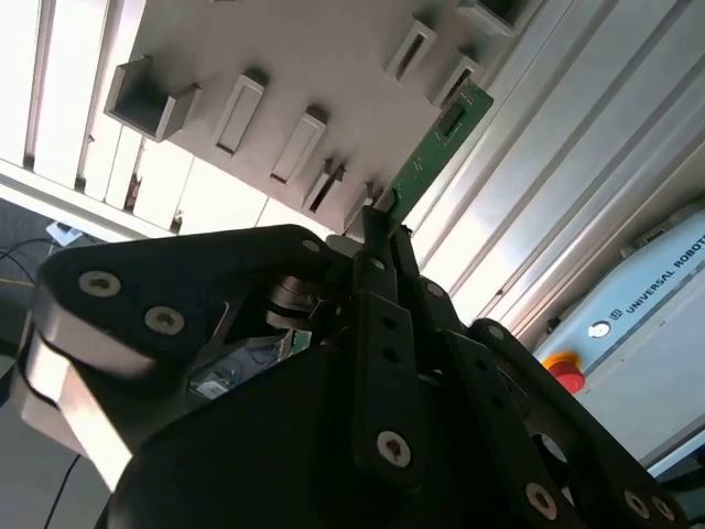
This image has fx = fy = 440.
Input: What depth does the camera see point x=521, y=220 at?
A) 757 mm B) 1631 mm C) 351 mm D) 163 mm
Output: C)
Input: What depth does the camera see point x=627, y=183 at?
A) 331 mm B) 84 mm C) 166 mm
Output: A)
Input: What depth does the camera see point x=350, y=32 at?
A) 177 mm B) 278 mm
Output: B)
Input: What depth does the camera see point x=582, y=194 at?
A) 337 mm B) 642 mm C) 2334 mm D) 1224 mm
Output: A)
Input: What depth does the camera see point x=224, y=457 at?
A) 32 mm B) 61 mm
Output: B)
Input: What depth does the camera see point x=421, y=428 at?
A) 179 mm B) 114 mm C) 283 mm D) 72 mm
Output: D)
